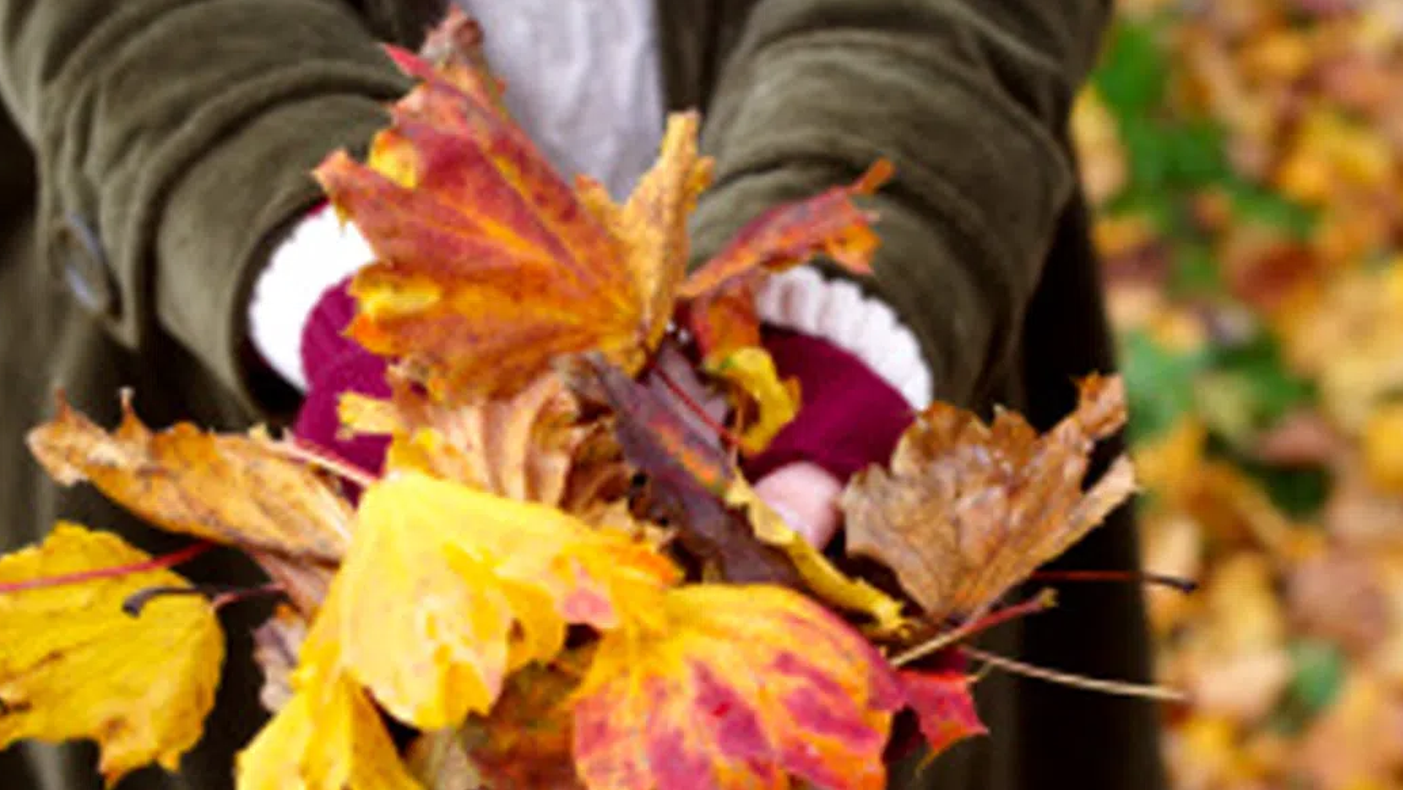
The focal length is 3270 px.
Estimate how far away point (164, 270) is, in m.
1.205
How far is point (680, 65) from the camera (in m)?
1.269
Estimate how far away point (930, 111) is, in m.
1.192
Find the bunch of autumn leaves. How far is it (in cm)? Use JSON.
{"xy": [548, 573], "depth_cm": 91.1}
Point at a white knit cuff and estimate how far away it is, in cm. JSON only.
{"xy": [300, 285], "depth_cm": 114.2}
